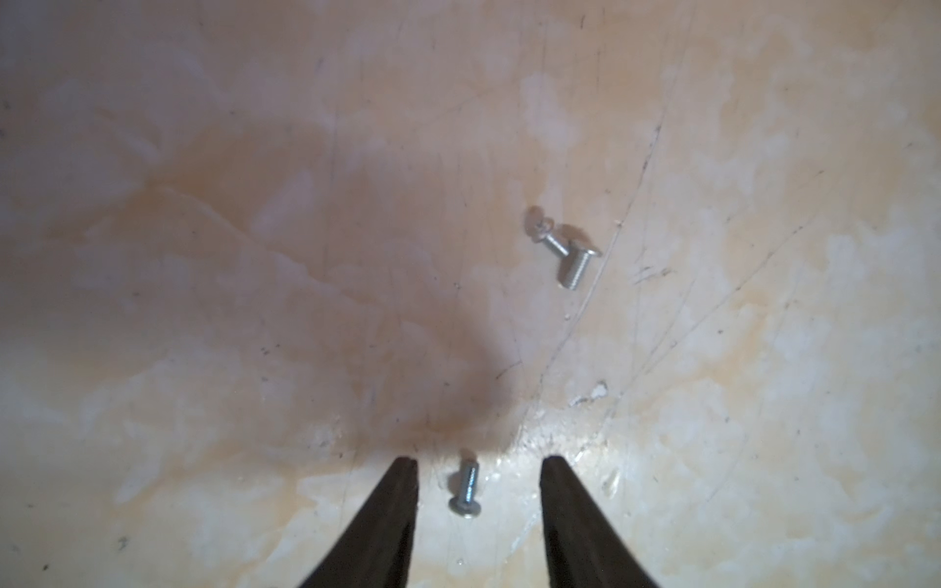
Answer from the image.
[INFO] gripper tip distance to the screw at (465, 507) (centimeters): 3
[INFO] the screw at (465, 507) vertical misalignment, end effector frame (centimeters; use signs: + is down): 3
